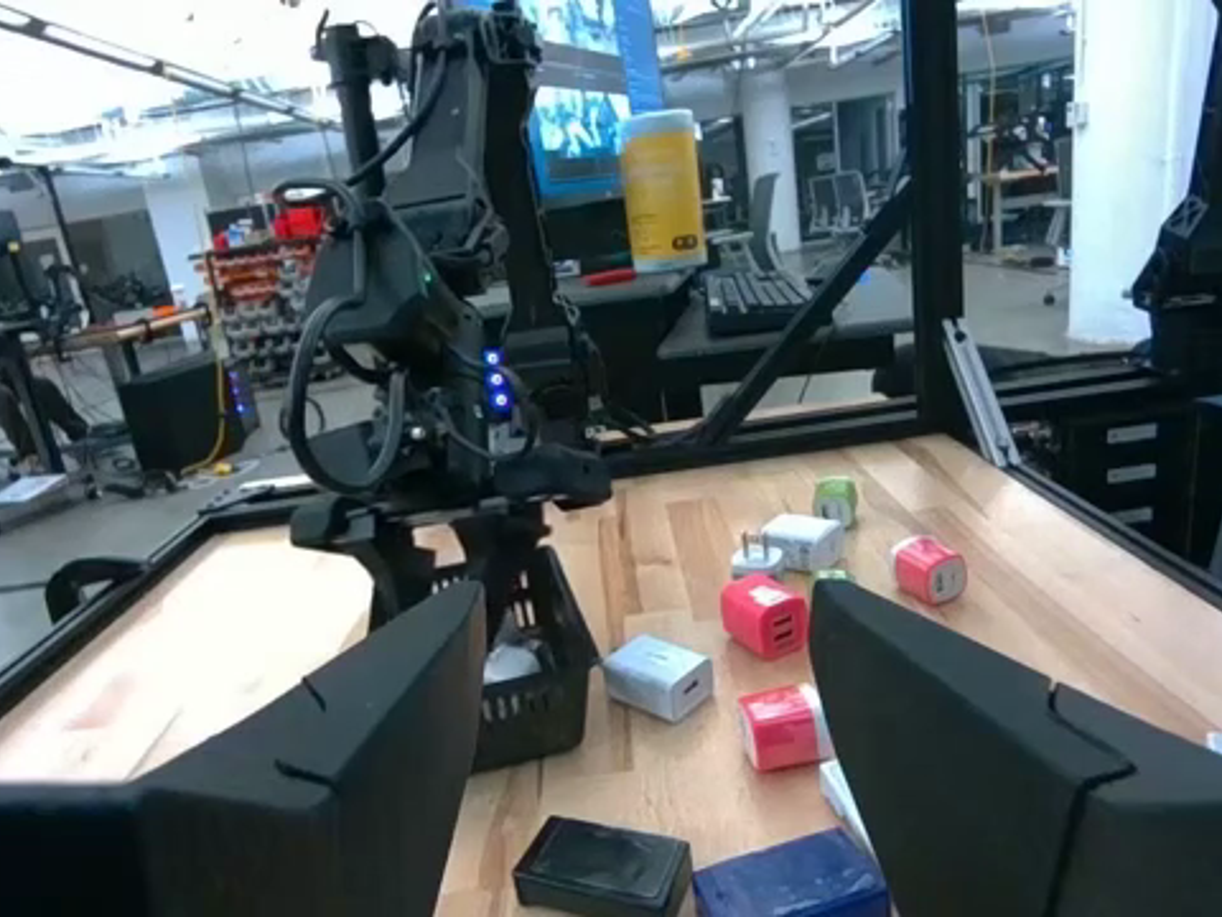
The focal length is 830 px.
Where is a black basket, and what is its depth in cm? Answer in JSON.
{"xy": [533, 709], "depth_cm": 39.2}
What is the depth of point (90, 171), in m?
4.31
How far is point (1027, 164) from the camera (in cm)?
418.6
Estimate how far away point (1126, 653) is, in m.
0.41
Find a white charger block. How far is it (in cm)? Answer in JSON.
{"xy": [658, 673], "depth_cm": 42.0}
